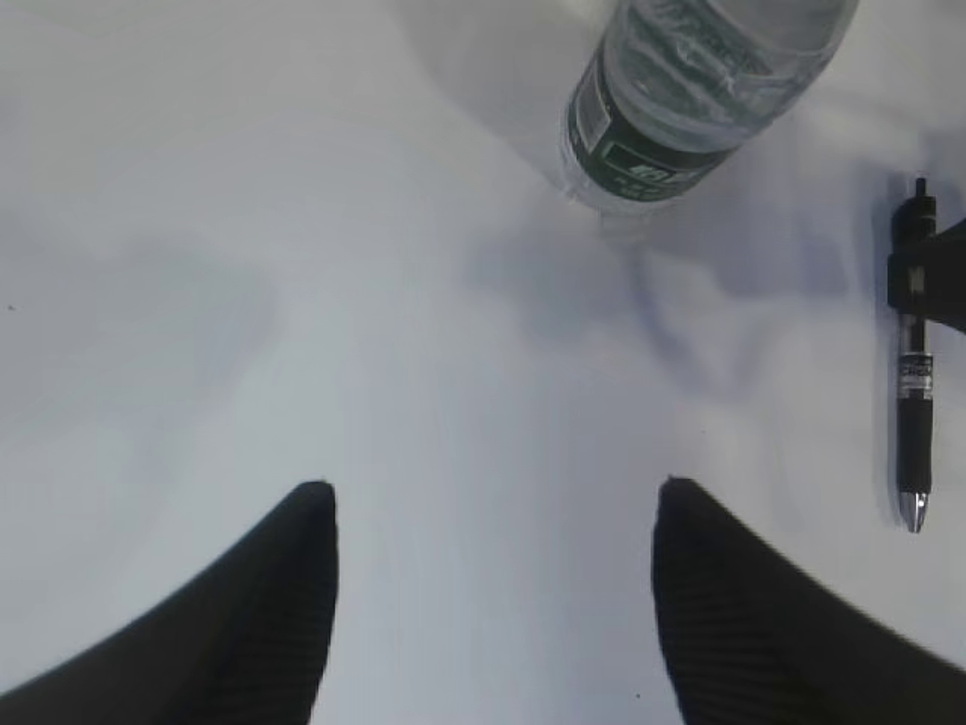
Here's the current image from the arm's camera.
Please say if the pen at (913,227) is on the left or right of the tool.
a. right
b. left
a
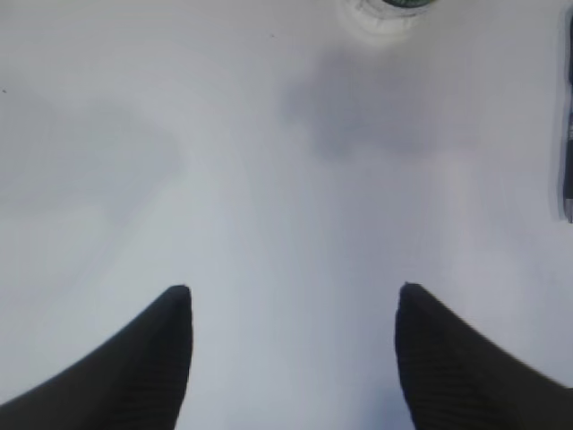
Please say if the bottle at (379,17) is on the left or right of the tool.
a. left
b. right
b
